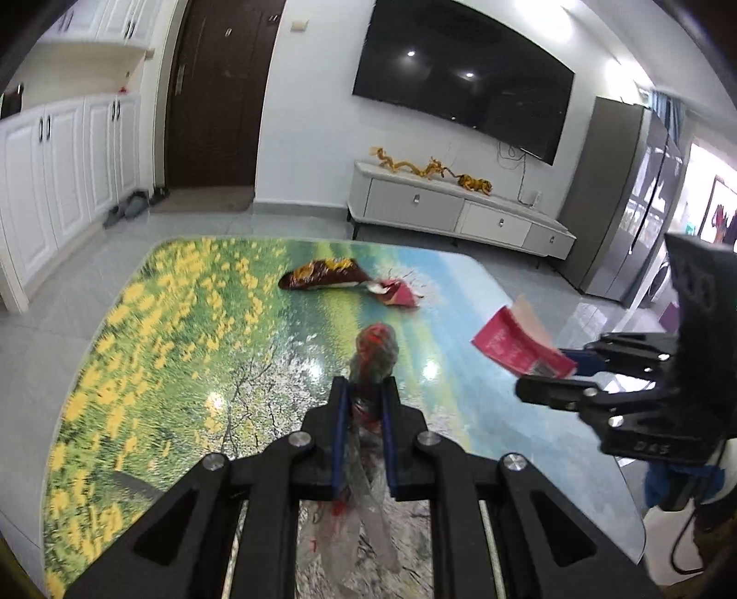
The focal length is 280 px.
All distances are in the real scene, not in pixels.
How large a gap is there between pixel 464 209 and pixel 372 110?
2.710 feet

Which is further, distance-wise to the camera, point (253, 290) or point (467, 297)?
point (467, 297)

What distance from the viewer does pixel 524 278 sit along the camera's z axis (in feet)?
5.798

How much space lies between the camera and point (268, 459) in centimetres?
6.8

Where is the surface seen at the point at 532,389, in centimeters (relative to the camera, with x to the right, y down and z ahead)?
(9.8, 4.5, 13.8)

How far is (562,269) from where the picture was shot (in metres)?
2.009

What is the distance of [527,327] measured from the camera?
154mm

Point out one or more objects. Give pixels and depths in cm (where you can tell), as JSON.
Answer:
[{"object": "table", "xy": [484, 295], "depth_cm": 42.5}, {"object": "crumpled clear plastic wrapper", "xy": [374, 349]}]

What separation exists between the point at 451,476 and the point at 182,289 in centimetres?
35.2

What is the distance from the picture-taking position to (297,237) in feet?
4.926

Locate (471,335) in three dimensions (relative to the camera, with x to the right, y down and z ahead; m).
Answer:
(0.135, 0.030, 0.337)

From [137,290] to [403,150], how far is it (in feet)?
5.513

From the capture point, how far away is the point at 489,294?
428 mm

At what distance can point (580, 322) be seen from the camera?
146.5cm

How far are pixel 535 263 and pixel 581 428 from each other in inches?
89.92

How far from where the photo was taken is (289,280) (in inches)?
13.17

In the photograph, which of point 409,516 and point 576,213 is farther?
point 576,213

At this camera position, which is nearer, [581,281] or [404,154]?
[404,154]
